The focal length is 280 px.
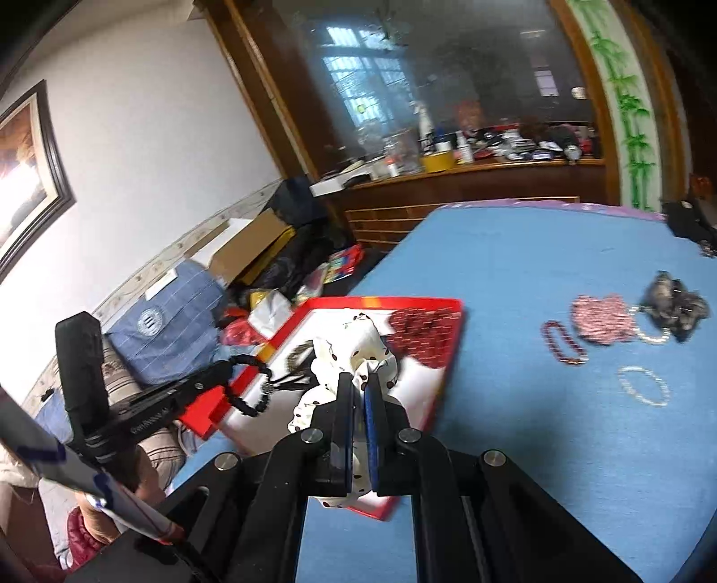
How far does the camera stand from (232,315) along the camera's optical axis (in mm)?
1013

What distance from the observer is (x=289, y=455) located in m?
0.07

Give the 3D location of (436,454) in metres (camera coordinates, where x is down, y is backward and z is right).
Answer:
(0.042, -0.069, 0.024)

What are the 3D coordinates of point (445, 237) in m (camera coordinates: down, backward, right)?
(-0.156, -0.551, 0.195)

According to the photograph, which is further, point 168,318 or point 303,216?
point 303,216

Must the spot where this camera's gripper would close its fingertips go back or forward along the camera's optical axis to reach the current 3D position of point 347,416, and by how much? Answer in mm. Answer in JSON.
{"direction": "back", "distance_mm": 39}

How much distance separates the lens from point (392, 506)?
18.8 cm

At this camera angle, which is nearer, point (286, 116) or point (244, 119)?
point (286, 116)

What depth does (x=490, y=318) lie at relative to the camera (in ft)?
1.06

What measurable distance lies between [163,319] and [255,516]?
1.28m

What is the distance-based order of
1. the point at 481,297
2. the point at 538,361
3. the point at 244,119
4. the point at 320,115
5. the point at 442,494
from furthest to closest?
1. the point at 244,119
2. the point at 320,115
3. the point at 481,297
4. the point at 538,361
5. the point at 442,494

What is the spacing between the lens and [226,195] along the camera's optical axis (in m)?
1.38

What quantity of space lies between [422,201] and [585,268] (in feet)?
2.21

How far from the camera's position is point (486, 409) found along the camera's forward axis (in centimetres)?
23.1

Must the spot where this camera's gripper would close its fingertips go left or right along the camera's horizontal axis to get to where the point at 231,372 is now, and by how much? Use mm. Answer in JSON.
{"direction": "left", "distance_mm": 112}

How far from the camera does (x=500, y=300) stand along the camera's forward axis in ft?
1.12

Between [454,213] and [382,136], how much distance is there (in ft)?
2.17

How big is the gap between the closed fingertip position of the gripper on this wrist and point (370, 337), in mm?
24

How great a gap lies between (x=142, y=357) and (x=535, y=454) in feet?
4.37

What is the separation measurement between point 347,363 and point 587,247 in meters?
0.48

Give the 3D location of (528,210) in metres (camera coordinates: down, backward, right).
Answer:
(-0.229, -0.509, 0.401)

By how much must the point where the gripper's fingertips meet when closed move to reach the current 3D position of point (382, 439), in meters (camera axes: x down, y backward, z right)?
(0.004, 0.050, 0.008)

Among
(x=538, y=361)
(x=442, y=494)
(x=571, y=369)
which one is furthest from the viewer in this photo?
(x=538, y=361)

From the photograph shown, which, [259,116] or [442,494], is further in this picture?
[259,116]

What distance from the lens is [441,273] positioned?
44.9 cm

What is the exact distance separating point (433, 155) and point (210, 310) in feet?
3.64

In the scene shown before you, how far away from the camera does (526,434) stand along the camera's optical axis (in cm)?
19.2
